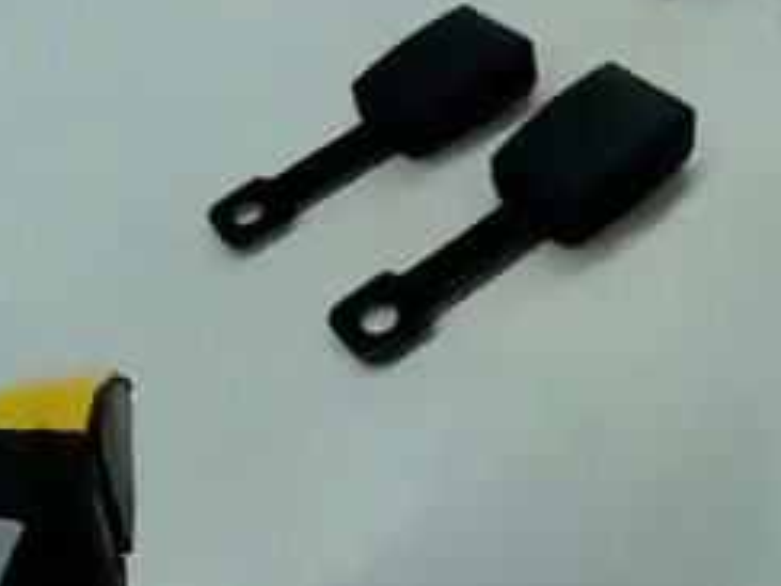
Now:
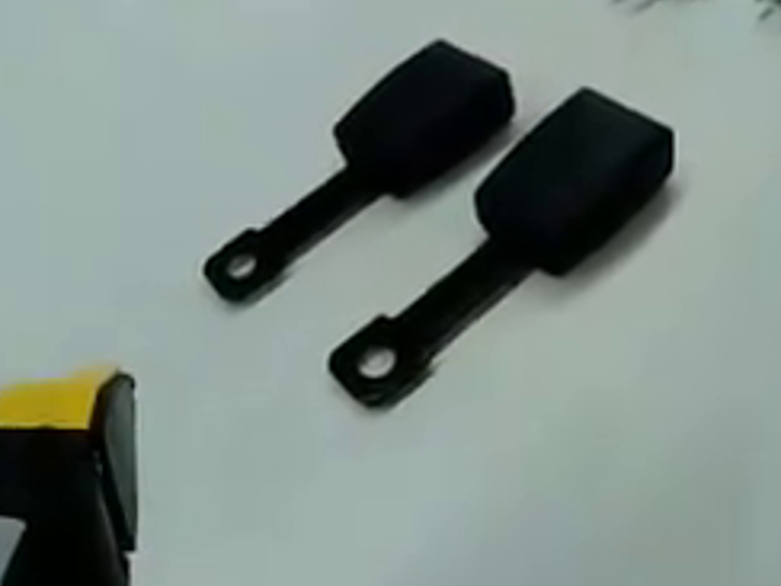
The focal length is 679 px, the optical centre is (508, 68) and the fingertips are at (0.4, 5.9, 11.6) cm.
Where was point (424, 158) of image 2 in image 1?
[441, 120]
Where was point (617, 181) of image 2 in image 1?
[636, 157]
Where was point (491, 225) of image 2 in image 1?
[505, 192]
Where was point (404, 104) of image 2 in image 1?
[425, 65]
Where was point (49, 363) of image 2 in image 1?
[47, 305]
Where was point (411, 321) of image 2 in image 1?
[417, 280]
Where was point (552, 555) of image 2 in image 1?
[549, 528]
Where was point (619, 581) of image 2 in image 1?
[616, 561]
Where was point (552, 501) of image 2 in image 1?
[552, 472]
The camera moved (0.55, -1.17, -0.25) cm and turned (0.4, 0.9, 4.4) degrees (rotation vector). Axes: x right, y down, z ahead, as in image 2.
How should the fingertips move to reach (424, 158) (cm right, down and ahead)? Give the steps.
Match in image 1: (441, 120)
Lens distortion: small
Corrected for the turn = (441, 120) rotated by (-0.4, -0.9, -4.4) degrees = (435, 130)
Disparity in y = 130 - 158 = -28 px
Pixels from centre = 130 - 68 = 62 px
Depth = (focal length × move down - pixels from centre × move ahead) / disparity = (679 × (-1.17) - 62 × (-0.25)) / (-28) = (-794.43 - (-15.5)) / (-28) = -778.93 / (-28) = 27.8 cm
Right of the camera = (x - centre x) × depth / focal length = (424 - 508) × 27.8 / 679 = -3.4 cm
Down from the camera = (y - centre y) × depth / focal length = (158 - 68) × 27.8 / 679 = 3.7 cm
From the fingertips = (right, down, depth) - fingertips = (-3.4, 3.7, 27.8) - (0.4, 5.9, 11.6) = (-3.8, -2.2, 16.2) cm
Between the fingers? no
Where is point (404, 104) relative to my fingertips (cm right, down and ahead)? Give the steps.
Match in image 1: (425, 65)
Lens distortion: small
Corrected for the turn = (425, 65) rotated by (-0.4, -0.9, -4.4) degrees = (414, 77)
Disparity in y = 77 - 104 = -27 px
Pixels from centre = 77 - 68 = 9 px
Depth = (focal length × move down - pixels from centre × move ahead) / disparity = (679 × (-1.17) - 9 × (-0.25)) / (-27) = (-794.43 - (-2.25)) / (-27) = -792.18 / (-27) = 29.3 cm
Right of the camera = (x - centre x) × depth / focal length = (404 - 508) × 29.3 / 679 = -4.5 cm
Down from the camera = (y - centre y) × depth / focal length = (104 - 68) × 29.3 / 679 = 1.6 cm
From the fingertips = (right, down, depth) - fingertips = (-4.5, 1.6, 29.3) - (0.4, 5.9, 11.6) = (-4.9, -4.3, 17.7) cm
Between the fingers? no
